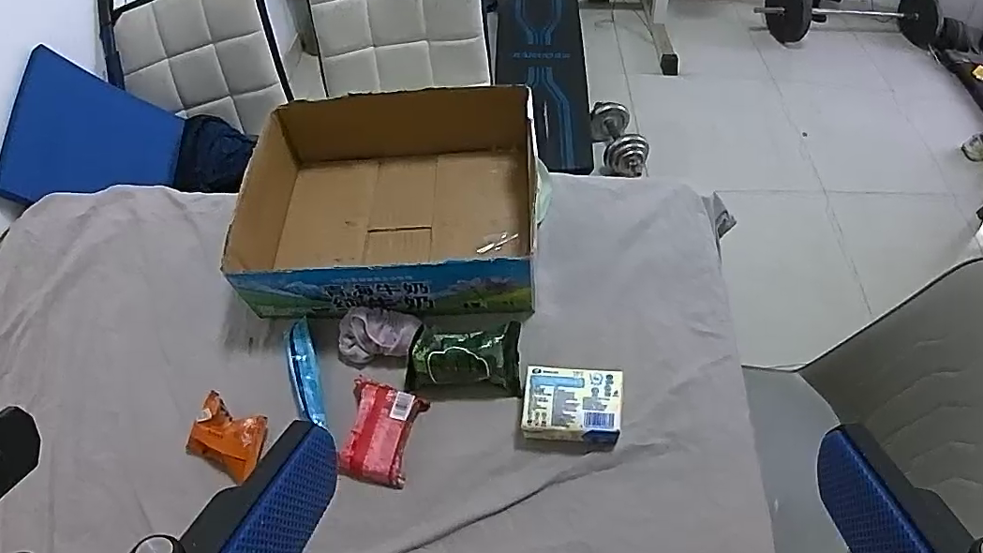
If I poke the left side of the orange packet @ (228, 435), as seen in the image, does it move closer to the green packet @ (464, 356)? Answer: Yes.
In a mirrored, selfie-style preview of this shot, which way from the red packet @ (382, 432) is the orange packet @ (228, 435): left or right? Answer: Right.
